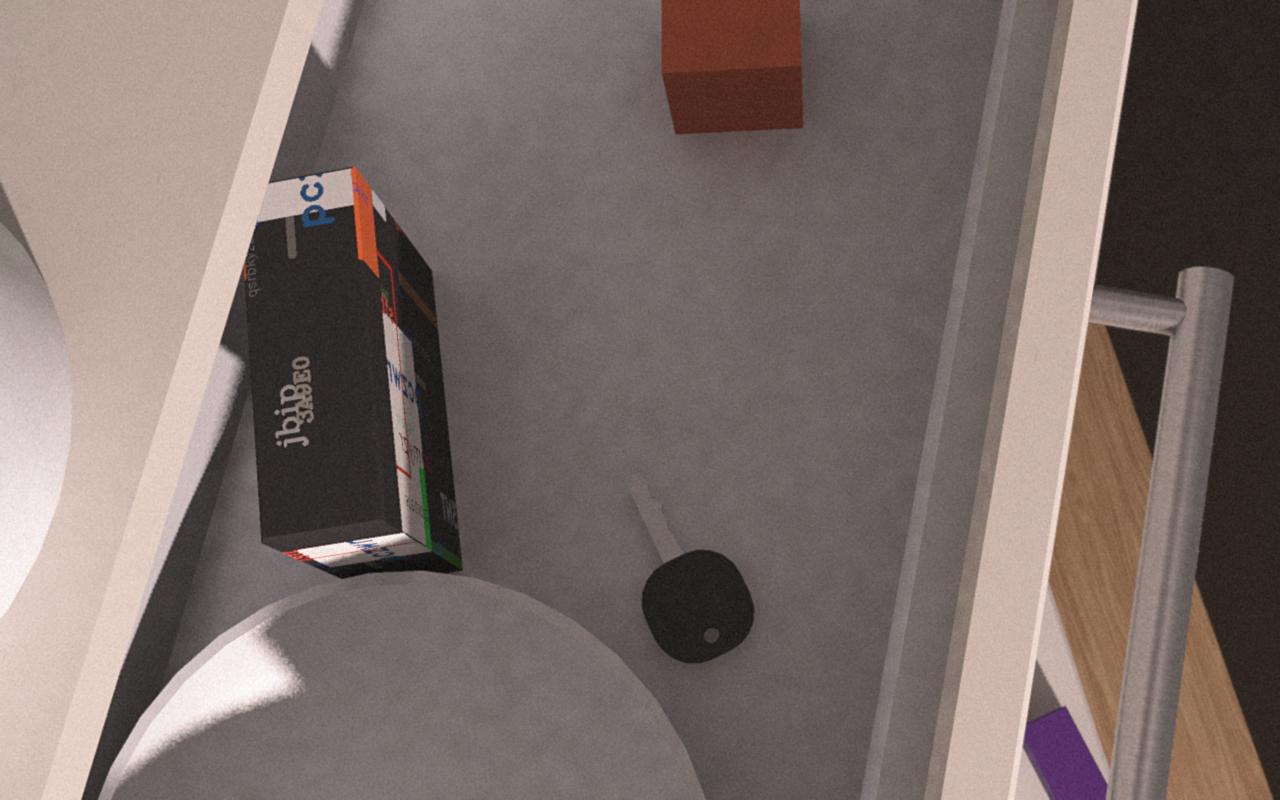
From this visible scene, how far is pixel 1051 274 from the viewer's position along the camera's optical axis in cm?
24.4

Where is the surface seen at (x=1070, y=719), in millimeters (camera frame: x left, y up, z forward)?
(-181, -134, 603)

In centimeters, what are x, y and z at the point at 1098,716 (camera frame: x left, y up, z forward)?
(-48.4, -33.4, 151.4)

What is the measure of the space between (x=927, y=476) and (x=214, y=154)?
150mm

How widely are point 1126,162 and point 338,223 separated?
1.222 meters

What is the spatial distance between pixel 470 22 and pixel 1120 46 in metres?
0.211

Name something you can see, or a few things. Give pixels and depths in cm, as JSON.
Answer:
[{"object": "cube", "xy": [732, 65], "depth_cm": 35.8}, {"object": "key", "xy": [690, 592], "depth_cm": 35.6}]

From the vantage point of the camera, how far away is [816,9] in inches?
15.68

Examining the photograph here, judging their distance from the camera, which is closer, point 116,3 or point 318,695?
point 116,3

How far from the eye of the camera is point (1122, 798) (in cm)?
27.5

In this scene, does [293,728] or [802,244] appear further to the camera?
[802,244]

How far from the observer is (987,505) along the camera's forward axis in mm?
236

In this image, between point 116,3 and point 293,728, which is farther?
point 293,728

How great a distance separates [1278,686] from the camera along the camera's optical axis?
53.71 inches

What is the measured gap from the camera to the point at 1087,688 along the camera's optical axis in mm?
1523

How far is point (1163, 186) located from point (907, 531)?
3.503 feet

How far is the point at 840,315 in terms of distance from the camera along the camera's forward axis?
374mm

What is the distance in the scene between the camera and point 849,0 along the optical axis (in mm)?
398
